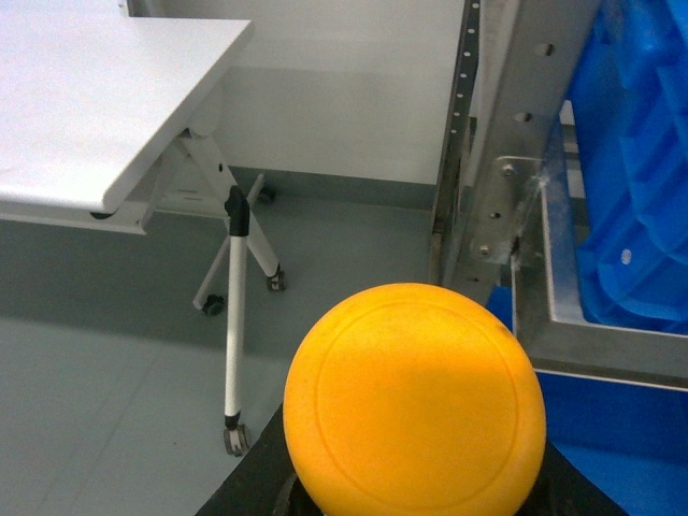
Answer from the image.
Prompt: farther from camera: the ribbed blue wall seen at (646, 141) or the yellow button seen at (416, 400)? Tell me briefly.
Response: The ribbed blue wall, I'd say.

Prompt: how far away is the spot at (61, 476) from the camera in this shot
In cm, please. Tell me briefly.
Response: Roughly 95.4 centimetres.

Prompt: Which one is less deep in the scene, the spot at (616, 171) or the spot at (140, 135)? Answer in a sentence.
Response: That would be the spot at (616, 171).

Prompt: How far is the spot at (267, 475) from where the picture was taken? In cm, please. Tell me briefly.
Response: Roughly 6.4 centimetres.

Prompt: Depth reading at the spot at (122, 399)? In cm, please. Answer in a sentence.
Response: Its depth is about 105.8 centimetres.

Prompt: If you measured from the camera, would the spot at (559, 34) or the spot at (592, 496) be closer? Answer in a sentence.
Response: The spot at (592, 496) is closer to the camera.

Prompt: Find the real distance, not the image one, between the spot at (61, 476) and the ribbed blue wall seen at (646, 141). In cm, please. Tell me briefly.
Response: About 120.6 centimetres apart.

